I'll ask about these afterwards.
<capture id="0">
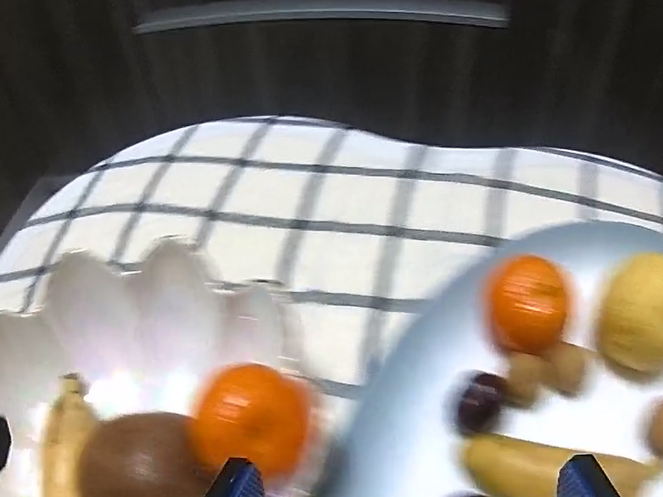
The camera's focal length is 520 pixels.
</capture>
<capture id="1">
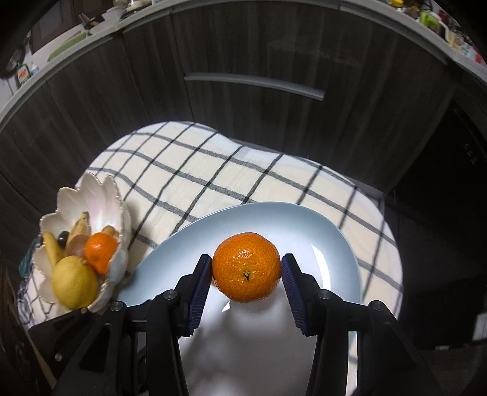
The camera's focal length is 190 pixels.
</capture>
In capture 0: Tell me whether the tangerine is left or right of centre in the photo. right
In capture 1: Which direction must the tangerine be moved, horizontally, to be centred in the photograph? right
